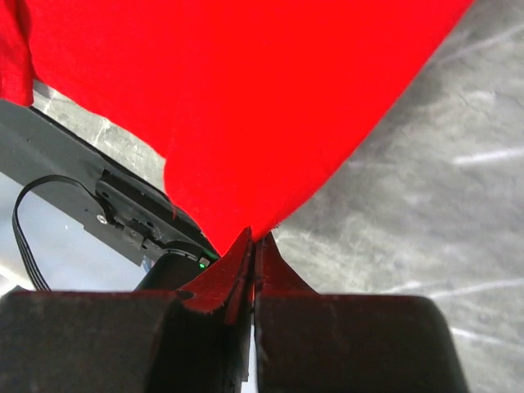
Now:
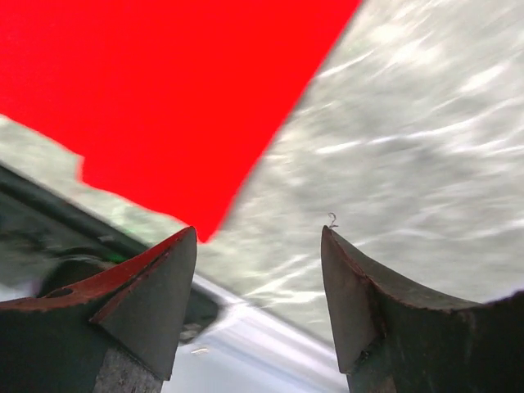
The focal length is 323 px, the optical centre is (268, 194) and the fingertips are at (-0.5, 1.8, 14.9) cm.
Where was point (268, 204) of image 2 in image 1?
[376, 221]
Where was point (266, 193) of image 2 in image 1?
[373, 208]
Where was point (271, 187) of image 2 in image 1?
[381, 202]
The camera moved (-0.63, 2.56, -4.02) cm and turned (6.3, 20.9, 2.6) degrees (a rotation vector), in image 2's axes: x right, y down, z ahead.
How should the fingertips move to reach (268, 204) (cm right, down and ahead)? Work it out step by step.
Match in image 1: (376, 221)
Lens distortion: small
Corrected for the turn = (376, 221) rotated by (-6.3, -20.9, -2.6) degrees = (257, 253)
Parallax in y = 253 − 204 = 49 px
Pixels from centre = 253 − 194 = 59 px
Depth = (focal length × move down − pixels from centre × move ahead) / parallax = (323 × 2.56 − 59 × (-4.02)) / 49 = (826.88 − (-237.18)) / 49 = 1064.06 / 49 = 21.7 cm
Right of the camera = (x − centre x) × depth / focal length = (268 − 268) × 21.7 / 323 = 0.0 cm
Down from the camera = (y − centre y) × depth / focal length = (204 − 194) × 21.7 / 323 = 0.7 cm
Offset = (right, down, depth) − fingertips = (0.0, 0.7, 21.7) − (-0.5, 1.8, 14.9) = (0.5, -1.1, 6.8) cm
Would closing now pinch that exact spot? no
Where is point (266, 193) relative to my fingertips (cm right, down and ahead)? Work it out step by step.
Match in image 1: (373, 208)
Lens distortion: small
Corrected for the turn = (373, 208) rotated by (-6.3, -20.9, -2.6) degrees = (253, 241)
Parallax in y = 241 − 193 = 48 px
Pixels from centre = 241 − 194 = 47 px
Depth = (focal length × move down − pixels from centre × move ahead) / parallax = (323 × 2.56 − 47 × (-4.02)) / 48 = (826.88 − (-188.94)) / 48 = 1015.82 / 48 = 21.2 cm
Right of the camera = (x − centre x) × depth / focal length = (266 − 268) × 21.2 / 323 = -0.1 cm
Down from the camera = (y − centre y) × depth / focal length = (193 − 194) × 21.2 / 323 = -0.1 cm
Offset = (right, down, depth) − fingertips = (-0.1, -0.1, 21.2) − (-0.5, 1.8, 14.9) = (0.4, -1.9, 6.3) cm
Would closing now pinch that exact spot? no
